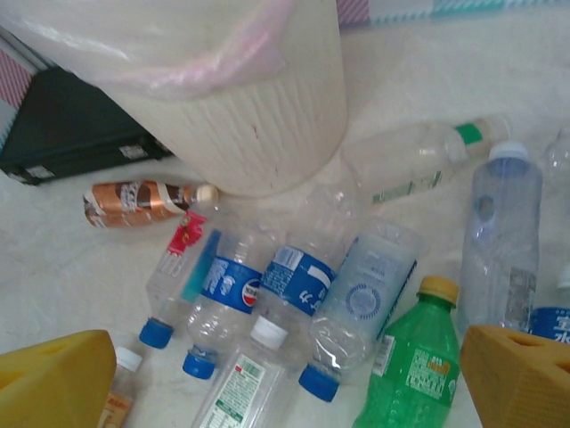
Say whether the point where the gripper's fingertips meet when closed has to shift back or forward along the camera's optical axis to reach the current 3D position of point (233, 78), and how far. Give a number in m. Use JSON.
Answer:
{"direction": "forward", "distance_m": 0.155}

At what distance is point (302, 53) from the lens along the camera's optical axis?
0.27m

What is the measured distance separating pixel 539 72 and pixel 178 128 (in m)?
0.40

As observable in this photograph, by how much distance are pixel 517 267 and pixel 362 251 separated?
0.394ft

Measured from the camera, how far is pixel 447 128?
350mm

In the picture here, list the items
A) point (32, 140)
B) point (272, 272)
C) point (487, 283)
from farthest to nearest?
point (32, 140) → point (272, 272) → point (487, 283)

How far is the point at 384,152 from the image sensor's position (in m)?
0.35

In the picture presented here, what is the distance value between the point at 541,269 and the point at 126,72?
1.232 ft

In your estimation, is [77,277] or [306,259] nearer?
[306,259]

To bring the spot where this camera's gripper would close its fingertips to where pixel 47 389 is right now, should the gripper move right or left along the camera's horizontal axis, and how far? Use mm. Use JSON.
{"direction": "left", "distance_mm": 48}

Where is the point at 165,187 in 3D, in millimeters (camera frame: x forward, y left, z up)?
(431, 142, 34)

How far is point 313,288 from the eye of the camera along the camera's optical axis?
310 mm

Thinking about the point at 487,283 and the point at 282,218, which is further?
the point at 282,218

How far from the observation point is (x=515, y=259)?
276mm

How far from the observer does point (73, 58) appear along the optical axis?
0.23m

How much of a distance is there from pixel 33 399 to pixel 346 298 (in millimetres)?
254

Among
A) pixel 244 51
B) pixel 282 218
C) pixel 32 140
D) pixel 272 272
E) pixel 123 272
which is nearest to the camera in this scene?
pixel 244 51

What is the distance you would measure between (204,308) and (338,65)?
10.85 inches

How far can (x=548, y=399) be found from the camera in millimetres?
65

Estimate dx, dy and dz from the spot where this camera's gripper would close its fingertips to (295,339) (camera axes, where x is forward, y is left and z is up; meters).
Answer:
(0.253, -0.013, -0.088)

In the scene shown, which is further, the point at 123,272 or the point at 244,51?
the point at 123,272

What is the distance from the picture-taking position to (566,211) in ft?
1.06

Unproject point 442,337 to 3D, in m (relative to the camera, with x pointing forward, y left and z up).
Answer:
(0.266, -0.123, -0.093)

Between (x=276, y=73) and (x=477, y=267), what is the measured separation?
22.4 cm

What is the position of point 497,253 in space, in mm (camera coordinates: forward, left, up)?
(282, -176, -31)

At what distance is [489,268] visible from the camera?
0.916 feet

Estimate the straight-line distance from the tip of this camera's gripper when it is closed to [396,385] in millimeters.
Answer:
203
